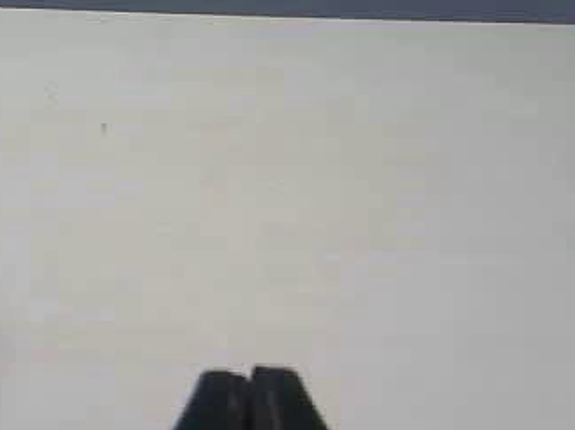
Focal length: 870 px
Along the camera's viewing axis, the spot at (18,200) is 45.3 cm out.
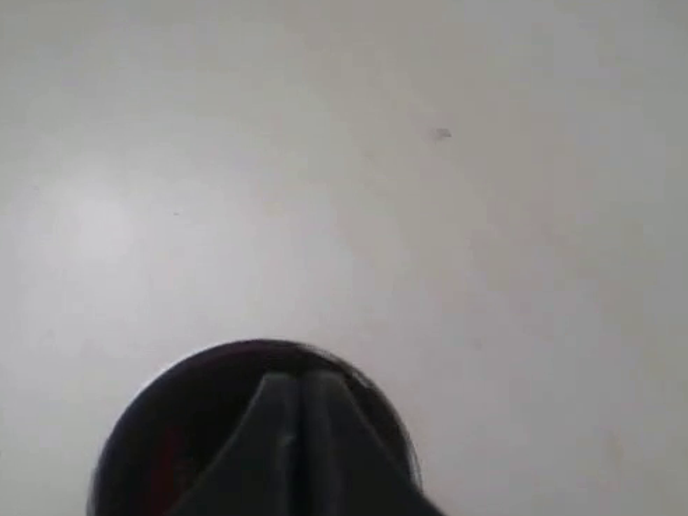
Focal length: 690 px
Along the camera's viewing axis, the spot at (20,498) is 20.5 cm out.
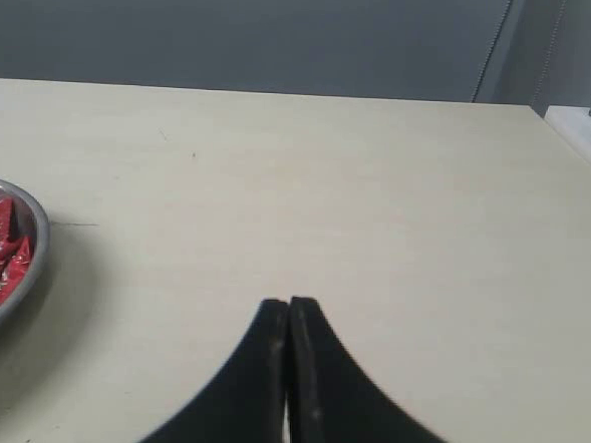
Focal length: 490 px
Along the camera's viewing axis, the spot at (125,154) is 50.9 cm out.
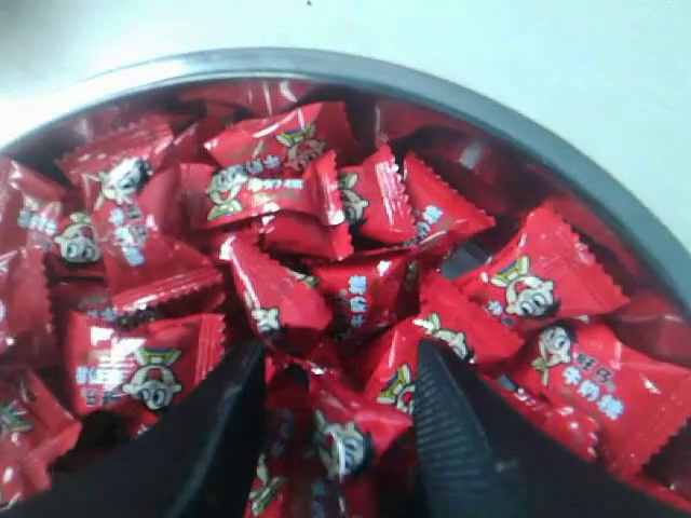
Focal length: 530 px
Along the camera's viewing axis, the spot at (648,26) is 17.2 cm out.
